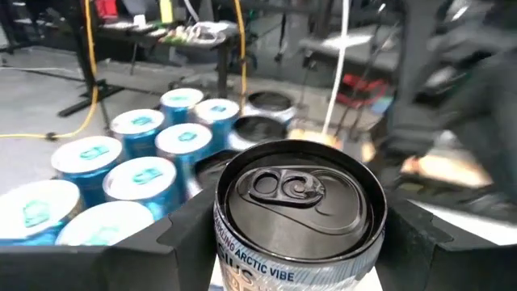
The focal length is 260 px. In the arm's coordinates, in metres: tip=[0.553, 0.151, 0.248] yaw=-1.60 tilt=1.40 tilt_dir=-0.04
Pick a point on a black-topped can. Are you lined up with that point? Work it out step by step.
Black-topped can: at (300, 208)
Spot straight below the gripper: (285, 193)
Offset right in the image ≈ 0.002 m
Offset up in the image ≈ -0.025 m
Image right, in the arm's axes = (cos(yaw), sin(yaw)) = (cos(-1.60), sin(-1.60)) = (-0.029, -1.000)
Image up, in the arm's axes = (-sin(yaw), cos(yaw)) = (1.000, -0.029)
Move = offset right × image right + offset up × image up = 0.002 × (-0.029, -1.000) + (-0.025) × (1.000, -0.029) = (-0.025, -0.001) m
Goal = tip + move = (0.553, 0.151) + (-0.025, -0.001) = (0.528, 0.150) m
Distance to move = √((-0.025)² + (-0.001)²) = 0.025 m
Lined up (within 0.02 m)? 0.025 ≥ 0.02, so no
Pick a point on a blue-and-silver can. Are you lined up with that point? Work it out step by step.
Blue-and-silver can: at (83, 161)
Spot straight below the gripper: (285, 193)
Offset right in the image ≈ -0.154 m
Offset up in the image ≈ 0.096 m
Image right, in the arm's axes = (cos(yaw), sin(yaw)) = (cos(-1.60), sin(-1.60)) = (-0.029, -1.000)
Image up, in the arm's axes = (-sin(yaw), cos(yaw)) = (1.000, -0.029)
Move = offset right × image right + offset up × image up = -0.154 × (-0.029, -1.000) + 0.096 × (1.000, -0.029) = (0.100, 0.151) m
Goal = tip + move = (0.553, 0.151) + (0.100, 0.151) = (0.653, 0.302) m
Distance to move = √(0.100² + 0.151²) = 0.181 m
Lined up (within 0.02 m)? 0.181 ≥ 0.02, so no
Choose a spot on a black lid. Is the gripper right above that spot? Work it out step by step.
Black lid: at (257, 128)
Spot straight below the gripper: (285, 193)
Offset right in the image ≈ -0.011 m
Offset up in the image ≈ 0.133 m
Image right, in the arm's axes = (cos(yaw), sin(yaw)) = (cos(-1.60), sin(-1.60)) = (-0.029, -1.000)
Image up, in the arm's axes = (-sin(yaw), cos(yaw)) = (1.000, -0.029)
Move = offset right × image right + offset up × image up = -0.011 × (-0.029, -1.000) + 0.133 × (1.000, -0.029) = (0.133, 0.007) m
Goal = tip + move = (0.553, 0.151) + (0.133, 0.007) = (0.686, 0.158) m
Distance to move = √(0.133² + 0.007²) = 0.133 m
Lined up (within 0.02 m)? 0.133 ≥ 0.02, so no
